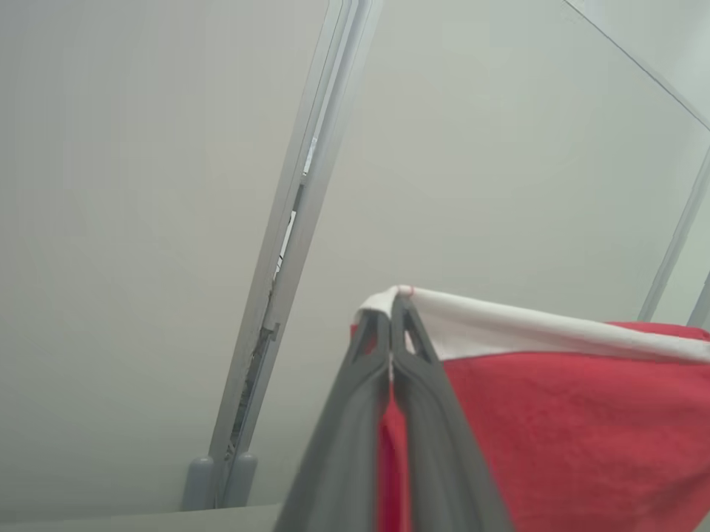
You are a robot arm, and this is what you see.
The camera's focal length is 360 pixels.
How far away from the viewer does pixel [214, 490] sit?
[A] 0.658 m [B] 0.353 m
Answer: A
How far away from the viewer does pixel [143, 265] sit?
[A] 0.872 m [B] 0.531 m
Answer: B
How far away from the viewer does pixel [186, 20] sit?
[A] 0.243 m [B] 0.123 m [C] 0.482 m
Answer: C
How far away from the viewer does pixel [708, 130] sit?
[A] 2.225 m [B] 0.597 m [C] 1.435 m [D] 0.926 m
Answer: D
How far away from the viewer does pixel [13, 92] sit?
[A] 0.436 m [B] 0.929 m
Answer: A
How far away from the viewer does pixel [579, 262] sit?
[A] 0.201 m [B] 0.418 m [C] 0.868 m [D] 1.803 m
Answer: C
